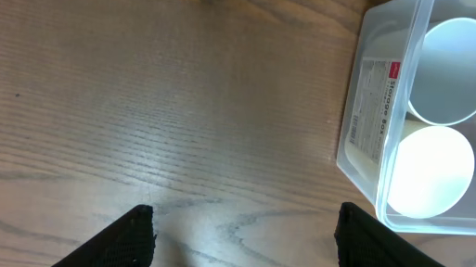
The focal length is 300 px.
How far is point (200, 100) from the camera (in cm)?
28.2
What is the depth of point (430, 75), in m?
0.253
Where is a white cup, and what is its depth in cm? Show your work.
Pixel: (433, 171)
Endpoints: (423, 218), (443, 126)
Apparent size = √((443 − 423)² + (218 − 126)²) = 94 px
Real size ≈ 7.3 cm
Depth = focal length × real size ÷ apparent size = 300 × 7.3 ÷ 94 = 23.3 cm
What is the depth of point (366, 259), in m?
0.071
